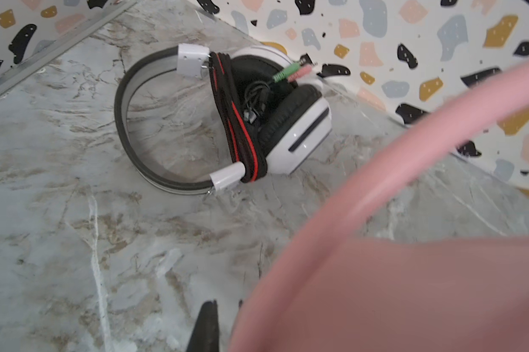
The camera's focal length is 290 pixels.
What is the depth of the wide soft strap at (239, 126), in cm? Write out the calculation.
True size ~ 14.3 cm
Edge pixels: (217, 53), (255, 180)
Apparent size = sqrt((255 - 217)**2 + (180 - 53)**2) = 133 px
Distance from the camera = focal length * true size / apparent size = 290 * 14.3 / 133 = 31.2 cm
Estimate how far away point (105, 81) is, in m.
0.363
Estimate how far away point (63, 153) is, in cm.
30.2
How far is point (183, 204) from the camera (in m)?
0.306
